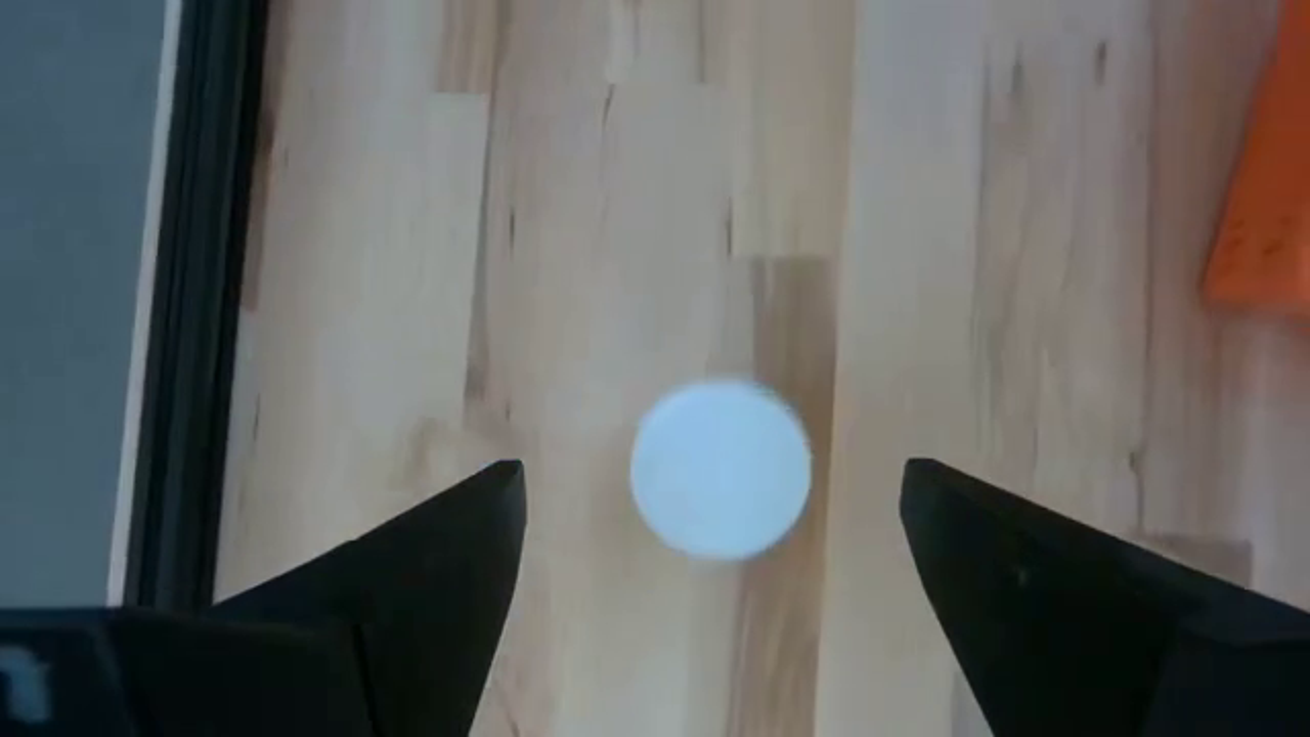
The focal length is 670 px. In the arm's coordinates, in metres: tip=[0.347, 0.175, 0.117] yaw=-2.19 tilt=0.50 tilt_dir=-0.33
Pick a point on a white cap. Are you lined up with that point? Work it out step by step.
White cap: at (721, 449)
Going straight down, the gripper lands at: (736, 480)
Offset right in the picture ≈ -0.003 m
Offset up in the picture ≈ 0.008 m
Picture right, in the arm's axes = (cos(yaw), sin(yaw)) = (cos(-2.19), sin(-2.19)) = (-0.580, -0.814)
Picture up, in the arm's axes = (-sin(yaw), cos(yaw)) = (0.814, -0.580)
Move = offset right × picture right + offset up × picture up = -0.003 × (-0.580, -0.814) + 0.008 × (0.814, -0.580) = (0.008, -0.002) m
New position = tip + move = (0.347, 0.175) + (0.008, -0.002) = (0.355, 0.173) m
Length of the move = √(0.008² + (-0.002)²) = 0.008 m
Lined up (within 0.02 m)? 0.008 < 0.02, so yes
